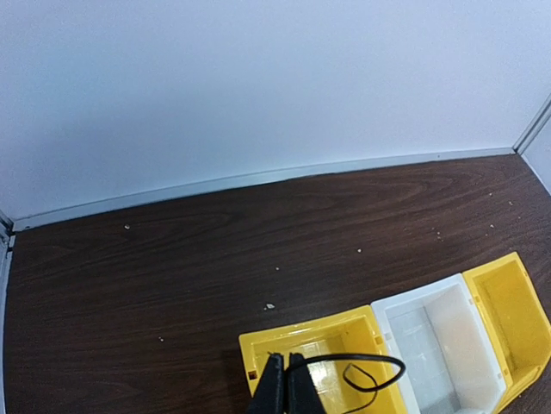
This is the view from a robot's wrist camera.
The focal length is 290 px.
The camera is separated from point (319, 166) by 45.2 cm.
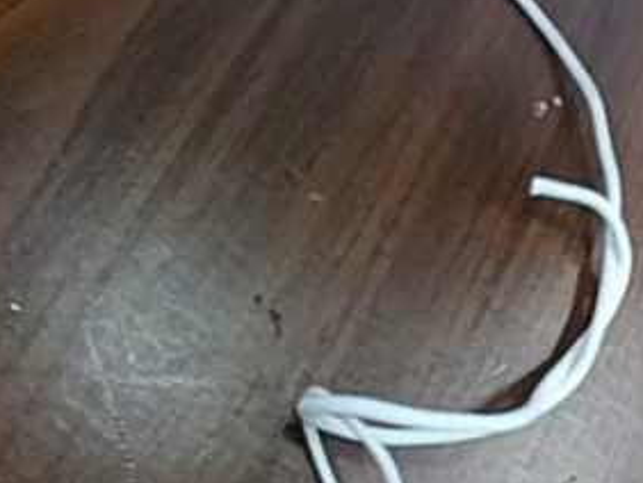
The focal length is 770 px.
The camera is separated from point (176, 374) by 12.4 cm.
